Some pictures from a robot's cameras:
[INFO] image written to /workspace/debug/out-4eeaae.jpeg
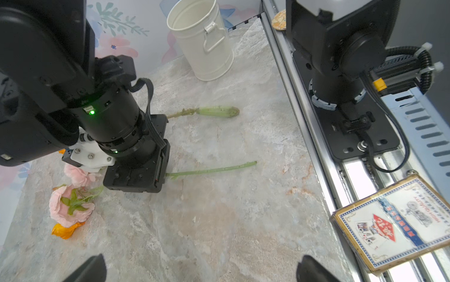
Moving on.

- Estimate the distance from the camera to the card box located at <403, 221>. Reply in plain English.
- About 0.219 m from the camera.
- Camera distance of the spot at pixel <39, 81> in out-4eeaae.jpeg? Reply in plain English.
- It's roughly 0.119 m from the lens.
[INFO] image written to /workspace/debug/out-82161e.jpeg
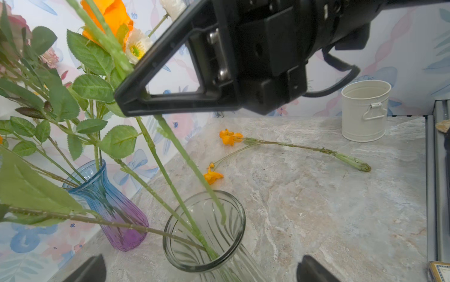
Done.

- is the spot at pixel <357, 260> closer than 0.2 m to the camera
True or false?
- false
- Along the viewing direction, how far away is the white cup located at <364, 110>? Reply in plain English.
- The camera is 0.523 m from the white cup located at <364, 110>.
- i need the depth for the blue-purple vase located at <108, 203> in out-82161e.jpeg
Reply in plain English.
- Looks like 0.448 m.
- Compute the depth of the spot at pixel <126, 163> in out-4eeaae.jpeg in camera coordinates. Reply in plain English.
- Its depth is about 0.232 m.
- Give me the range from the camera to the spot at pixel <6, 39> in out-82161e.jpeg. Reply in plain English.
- 0.195 m.
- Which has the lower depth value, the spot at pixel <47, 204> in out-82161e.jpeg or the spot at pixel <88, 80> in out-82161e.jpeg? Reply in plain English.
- The spot at pixel <47, 204> in out-82161e.jpeg, it seems.
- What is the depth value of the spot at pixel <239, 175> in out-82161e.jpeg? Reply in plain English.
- Around 0.598 m.
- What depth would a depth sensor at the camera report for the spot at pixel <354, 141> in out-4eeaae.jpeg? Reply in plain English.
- 0.282 m, roughly.
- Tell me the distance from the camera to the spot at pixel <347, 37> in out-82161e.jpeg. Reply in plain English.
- Depth: 0.188 m.
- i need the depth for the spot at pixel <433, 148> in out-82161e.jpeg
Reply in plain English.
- Its depth is about 0.492 m.
